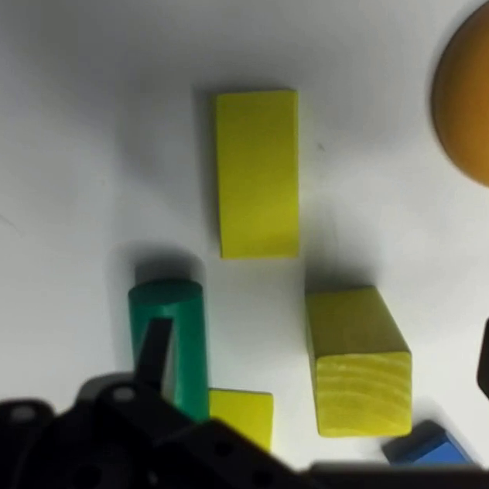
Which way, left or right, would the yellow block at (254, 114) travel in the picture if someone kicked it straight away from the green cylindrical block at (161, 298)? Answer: right
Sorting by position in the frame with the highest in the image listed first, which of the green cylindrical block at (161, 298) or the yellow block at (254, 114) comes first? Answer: the yellow block
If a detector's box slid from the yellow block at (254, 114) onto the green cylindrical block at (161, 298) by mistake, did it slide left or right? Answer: left
